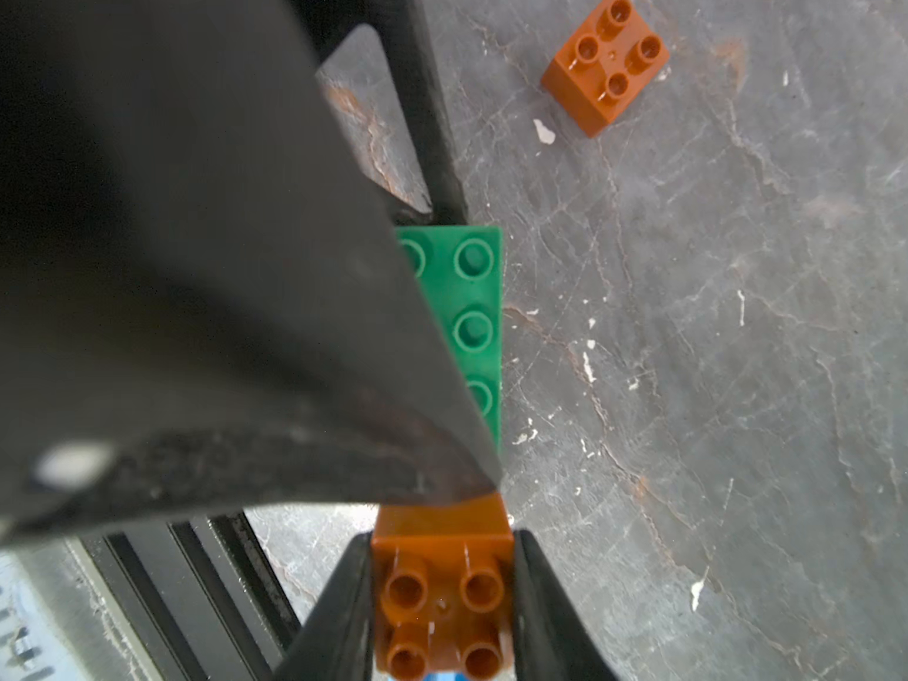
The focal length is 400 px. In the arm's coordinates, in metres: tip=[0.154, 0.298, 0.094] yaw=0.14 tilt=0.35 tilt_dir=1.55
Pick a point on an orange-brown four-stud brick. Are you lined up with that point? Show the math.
Orange-brown four-stud brick: pixel (443, 586)
Going straight down, the gripper lands at: (442, 552)
Offset right in the picture ≈ -0.001 m
Offset up in the picture ≈ 0.002 m
Picture right, in the arm's axes = (cos(yaw), sin(yaw)) = (cos(0.14), sin(0.14)) = (0.990, 0.140)
Picture up, in the arm's axes = (-sin(yaw), cos(yaw)) = (-0.140, 0.990)
Move = offset right * picture right + offset up * picture up = -0.001 * (0.990, 0.140) + 0.002 * (-0.140, 0.990) = (-0.001, 0.002) m
New position = tip + move = (0.154, 0.298) + (-0.001, 0.002) = (0.153, 0.300) m
Length of the move = sqrt((-0.001)^2 + 0.002^2) = 0.002 m
Lined up (within 0.02 m)? 0.002 < 0.02, so yes
